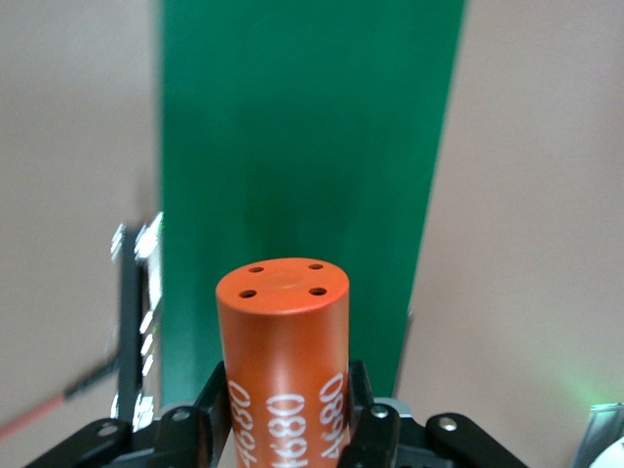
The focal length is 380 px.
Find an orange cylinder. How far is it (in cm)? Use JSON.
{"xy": [283, 306], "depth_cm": 11.1}
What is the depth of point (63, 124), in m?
0.225
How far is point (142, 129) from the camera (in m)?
0.235
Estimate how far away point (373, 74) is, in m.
0.189
